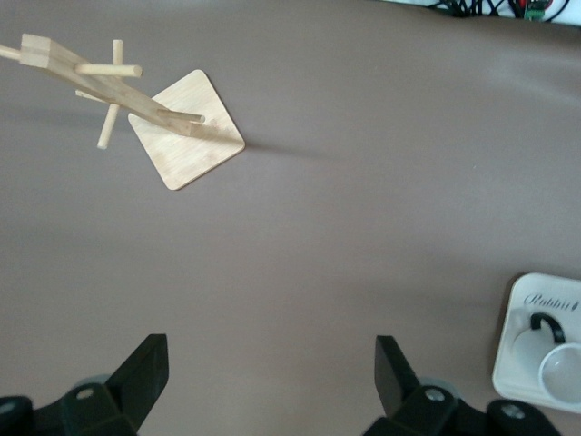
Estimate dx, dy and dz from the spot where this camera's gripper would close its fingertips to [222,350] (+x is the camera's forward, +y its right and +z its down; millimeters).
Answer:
(483, -120, 174)

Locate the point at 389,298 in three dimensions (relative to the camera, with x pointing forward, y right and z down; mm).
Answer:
(619, 170, 135)

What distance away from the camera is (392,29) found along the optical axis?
23.30 inches

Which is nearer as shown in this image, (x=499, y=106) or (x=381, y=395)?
(x=381, y=395)

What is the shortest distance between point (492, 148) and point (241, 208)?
0.444m

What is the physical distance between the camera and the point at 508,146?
590 mm

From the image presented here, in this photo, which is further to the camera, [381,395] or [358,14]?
[358,14]

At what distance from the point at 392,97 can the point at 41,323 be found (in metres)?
0.776

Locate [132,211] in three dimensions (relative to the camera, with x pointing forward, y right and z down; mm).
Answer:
(646, -296, -20)

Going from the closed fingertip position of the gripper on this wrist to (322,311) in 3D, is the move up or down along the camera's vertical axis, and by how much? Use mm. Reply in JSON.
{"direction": "down", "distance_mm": 97}

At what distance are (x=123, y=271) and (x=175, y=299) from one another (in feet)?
0.370

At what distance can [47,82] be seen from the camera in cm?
64.5

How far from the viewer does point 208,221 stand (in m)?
0.636

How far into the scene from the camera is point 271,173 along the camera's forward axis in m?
0.623

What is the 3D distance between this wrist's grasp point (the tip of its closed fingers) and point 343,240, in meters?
0.467

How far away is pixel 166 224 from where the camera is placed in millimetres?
642

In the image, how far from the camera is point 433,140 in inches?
23.56

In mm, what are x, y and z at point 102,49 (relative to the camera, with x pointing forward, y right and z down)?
(633, -347, -313)

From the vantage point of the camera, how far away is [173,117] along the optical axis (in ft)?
1.568

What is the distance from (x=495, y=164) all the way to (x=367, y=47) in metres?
0.295

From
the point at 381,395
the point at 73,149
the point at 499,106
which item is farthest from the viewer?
the point at 73,149

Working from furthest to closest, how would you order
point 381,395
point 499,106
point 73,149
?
point 73,149
point 499,106
point 381,395

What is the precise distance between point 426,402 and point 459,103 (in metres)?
0.603

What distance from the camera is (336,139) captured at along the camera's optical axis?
2.005 feet

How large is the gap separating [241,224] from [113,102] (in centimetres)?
29.4

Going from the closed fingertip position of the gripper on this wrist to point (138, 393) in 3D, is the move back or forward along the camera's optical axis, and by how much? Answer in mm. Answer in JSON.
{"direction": "back", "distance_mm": 42}
